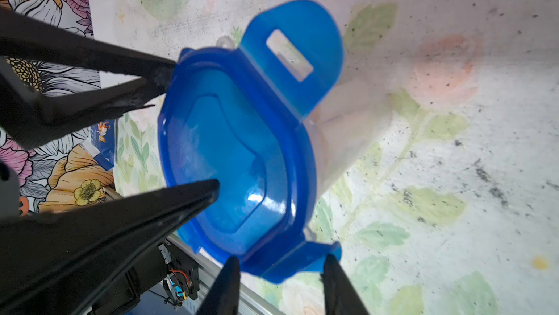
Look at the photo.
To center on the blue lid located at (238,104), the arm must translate left.
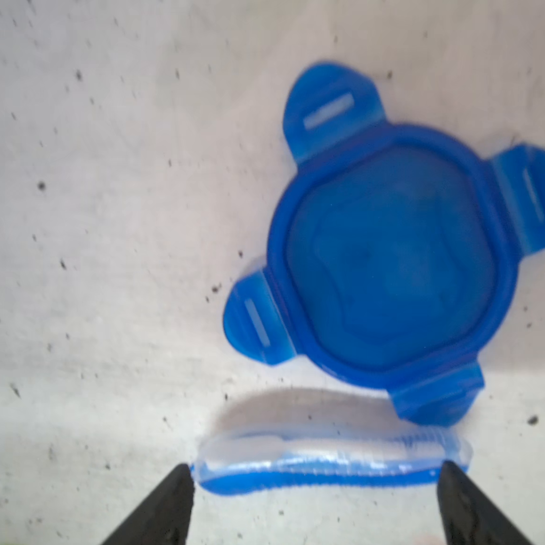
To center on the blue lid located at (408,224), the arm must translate right.
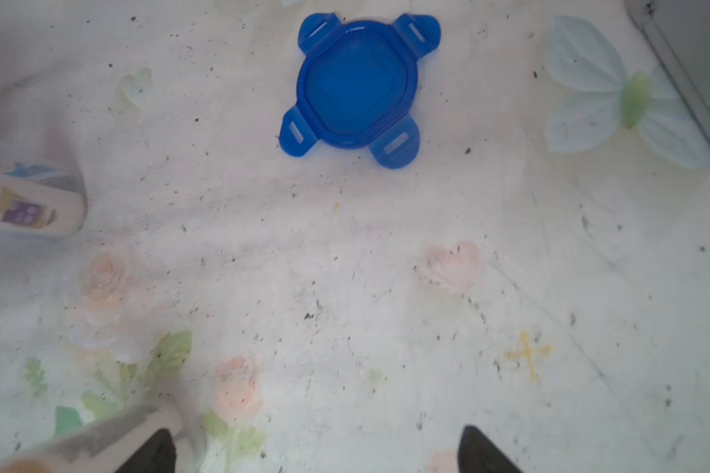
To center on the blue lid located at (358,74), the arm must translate right.
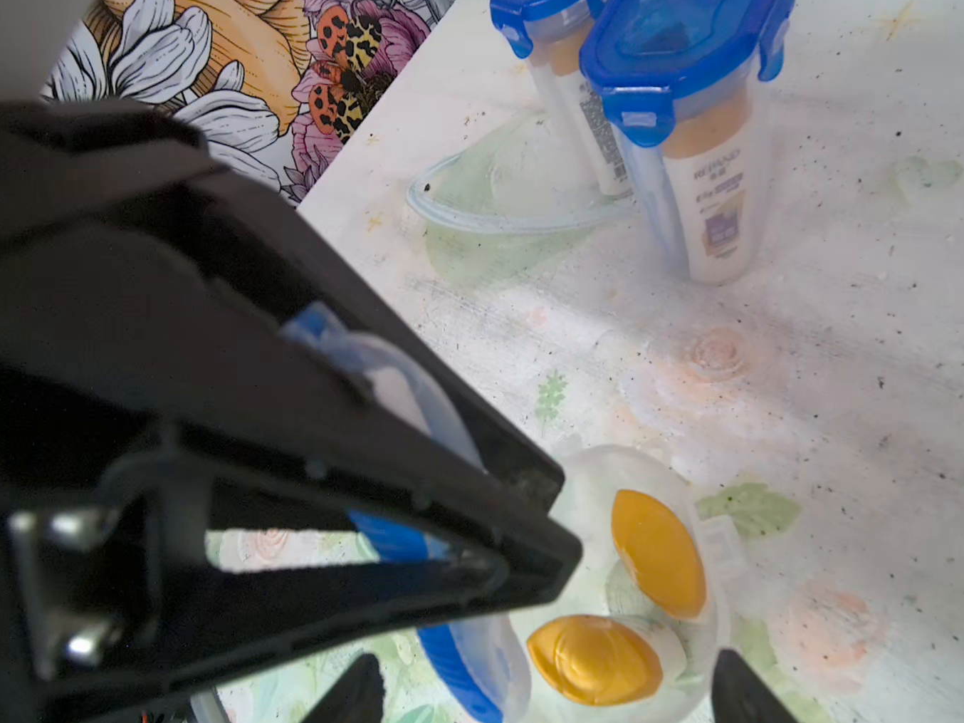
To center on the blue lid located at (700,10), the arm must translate right.
